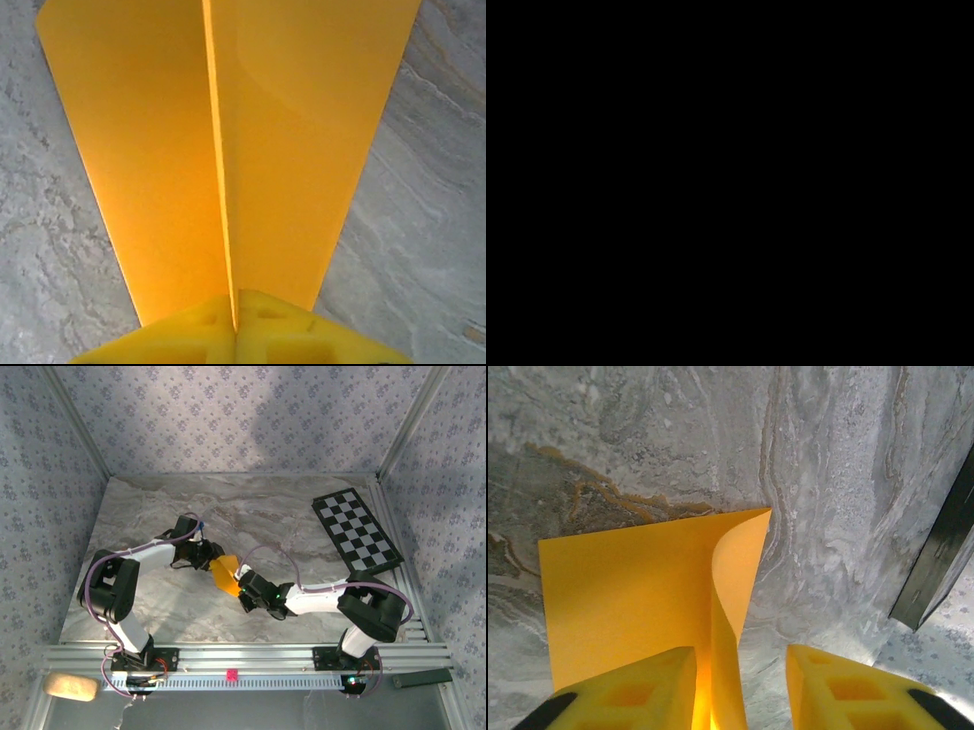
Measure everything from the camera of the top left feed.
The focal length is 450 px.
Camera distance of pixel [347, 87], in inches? 4.5 inches
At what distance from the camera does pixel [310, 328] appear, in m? 0.076 meters
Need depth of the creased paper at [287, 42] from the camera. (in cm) 11.5 centimeters
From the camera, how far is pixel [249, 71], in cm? 11.4 centimeters
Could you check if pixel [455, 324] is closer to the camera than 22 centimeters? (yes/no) Yes
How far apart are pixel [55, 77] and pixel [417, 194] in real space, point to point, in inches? 3.9 inches
